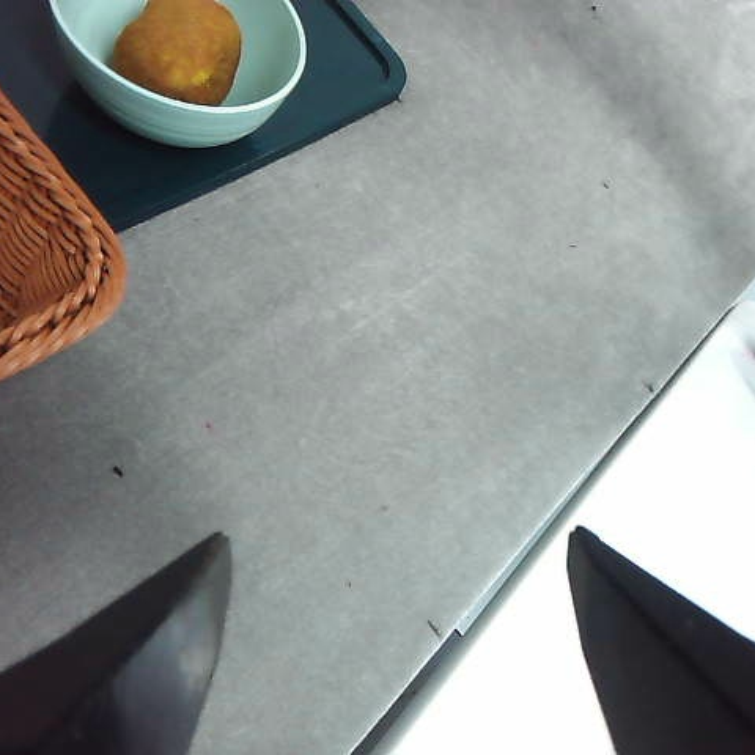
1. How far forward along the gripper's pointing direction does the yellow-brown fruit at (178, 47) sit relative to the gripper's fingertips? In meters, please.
0.275m
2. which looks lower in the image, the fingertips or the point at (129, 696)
the point at (129, 696)
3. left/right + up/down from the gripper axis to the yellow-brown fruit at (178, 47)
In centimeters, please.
10.9cm left and 9.9cm up
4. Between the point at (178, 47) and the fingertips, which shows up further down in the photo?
the fingertips
